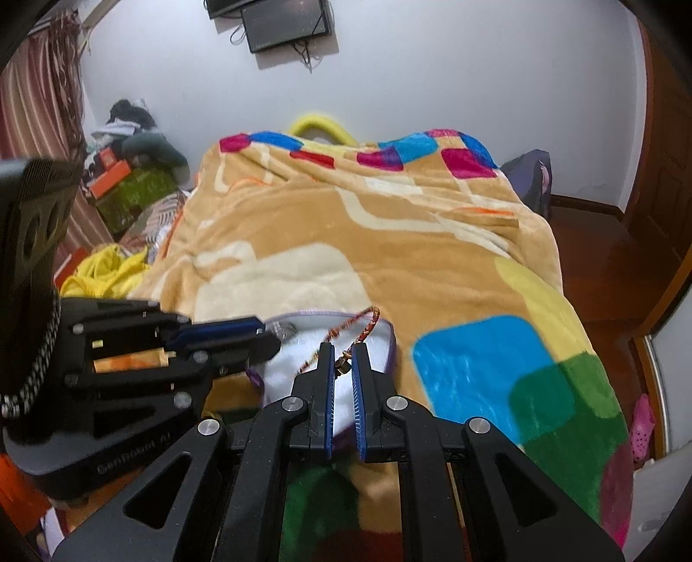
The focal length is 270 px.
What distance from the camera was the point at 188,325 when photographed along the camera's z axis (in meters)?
0.124

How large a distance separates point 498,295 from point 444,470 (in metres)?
0.182

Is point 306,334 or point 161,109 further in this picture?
point 161,109

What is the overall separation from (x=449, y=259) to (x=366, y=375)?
182mm

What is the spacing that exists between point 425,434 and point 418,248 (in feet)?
0.706

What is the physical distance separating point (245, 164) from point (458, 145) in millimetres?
504

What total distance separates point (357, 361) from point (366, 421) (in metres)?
0.033

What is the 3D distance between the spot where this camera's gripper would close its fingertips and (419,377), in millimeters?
69

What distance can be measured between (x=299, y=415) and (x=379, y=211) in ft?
0.864

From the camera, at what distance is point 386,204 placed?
1.025 ft

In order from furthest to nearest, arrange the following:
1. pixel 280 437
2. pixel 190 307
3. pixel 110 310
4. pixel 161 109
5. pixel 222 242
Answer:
pixel 161 109 > pixel 222 242 > pixel 190 307 > pixel 110 310 > pixel 280 437

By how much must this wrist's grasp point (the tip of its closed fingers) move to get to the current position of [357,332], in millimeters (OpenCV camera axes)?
(13, -6, 47)

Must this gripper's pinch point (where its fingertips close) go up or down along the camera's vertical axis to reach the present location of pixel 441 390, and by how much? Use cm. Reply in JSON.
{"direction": "down", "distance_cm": 3.0}

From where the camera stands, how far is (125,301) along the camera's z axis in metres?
0.124

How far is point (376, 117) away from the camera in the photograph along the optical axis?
1.124 m

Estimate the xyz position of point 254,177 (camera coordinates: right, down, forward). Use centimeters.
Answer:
(-18.0, -23.8, 53.5)

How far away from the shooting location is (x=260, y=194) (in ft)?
1.139

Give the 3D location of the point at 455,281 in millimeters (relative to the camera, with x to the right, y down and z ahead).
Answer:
(102, -4, 215)

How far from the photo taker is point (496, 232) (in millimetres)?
333

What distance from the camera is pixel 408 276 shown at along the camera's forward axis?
22.9cm

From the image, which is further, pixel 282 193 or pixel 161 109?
pixel 161 109

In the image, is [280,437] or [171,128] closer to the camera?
[280,437]

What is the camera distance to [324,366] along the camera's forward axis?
3.88 inches

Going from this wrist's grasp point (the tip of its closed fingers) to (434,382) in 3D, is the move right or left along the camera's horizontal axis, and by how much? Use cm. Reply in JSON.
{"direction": "right", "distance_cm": 6.2}

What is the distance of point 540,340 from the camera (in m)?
0.159

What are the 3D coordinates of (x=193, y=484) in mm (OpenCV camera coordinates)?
(-34, 47, 43)

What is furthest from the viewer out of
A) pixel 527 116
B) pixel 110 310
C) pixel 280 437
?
pixel 527 116
